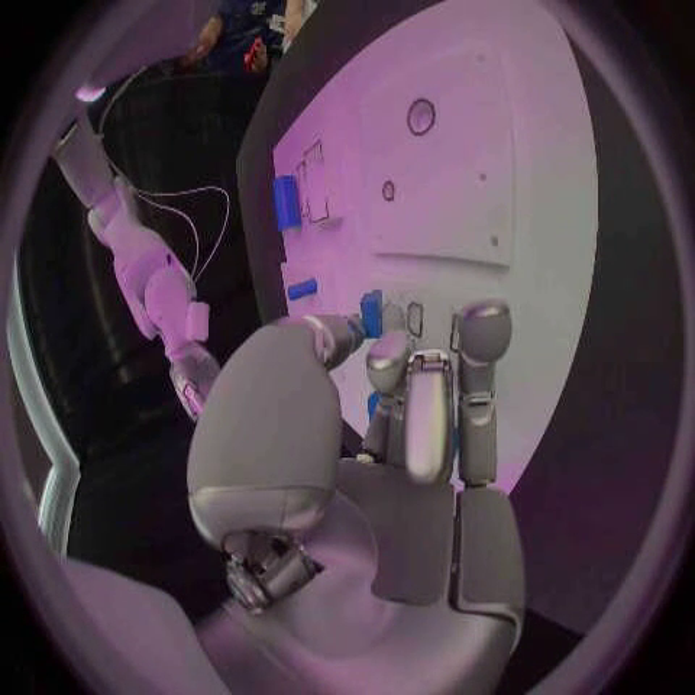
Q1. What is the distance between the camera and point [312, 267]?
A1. About 25.7 centimeters

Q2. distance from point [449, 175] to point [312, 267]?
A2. About 19.9 centimeters

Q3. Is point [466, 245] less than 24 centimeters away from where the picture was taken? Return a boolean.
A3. True

